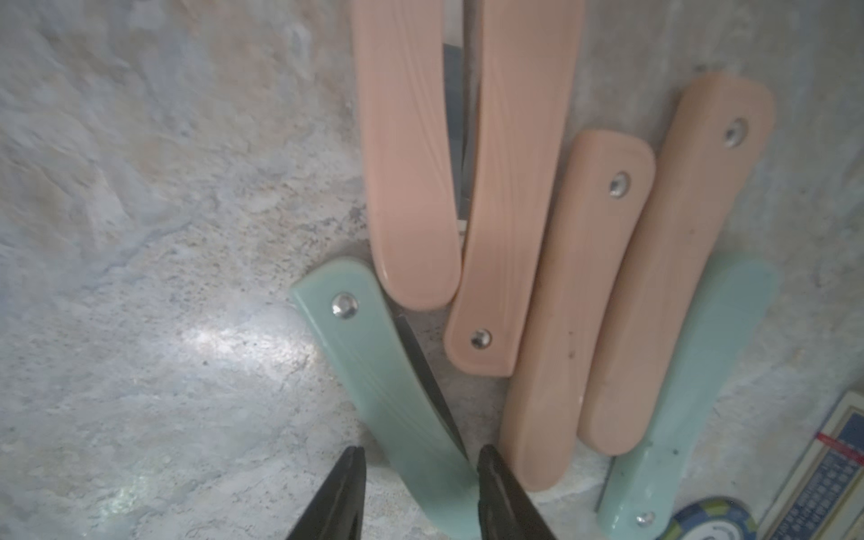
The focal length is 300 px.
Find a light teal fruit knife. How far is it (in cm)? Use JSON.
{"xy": [388, 381], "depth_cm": 8.8}
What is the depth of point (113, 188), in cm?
7.7
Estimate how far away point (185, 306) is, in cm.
8.6
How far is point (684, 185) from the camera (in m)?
0.078
